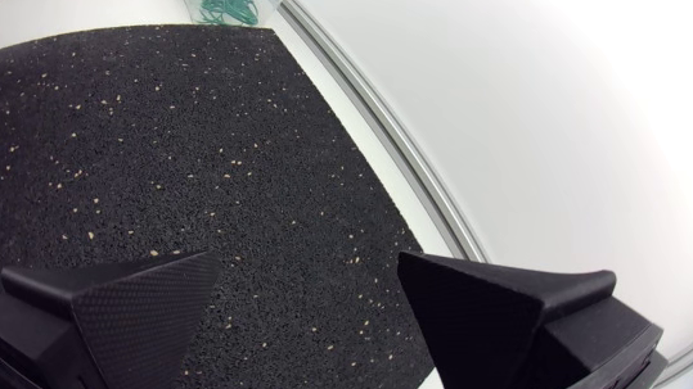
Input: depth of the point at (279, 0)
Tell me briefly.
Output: The depth is 42.6 cm.
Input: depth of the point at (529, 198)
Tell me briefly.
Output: The depth is 39.5 cm.
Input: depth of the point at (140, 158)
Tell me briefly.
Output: The depth is 22.7 cm.
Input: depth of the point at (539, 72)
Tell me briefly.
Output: The depth is 33.0 cm.
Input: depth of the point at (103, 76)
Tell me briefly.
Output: The depth is 23.2 cm.
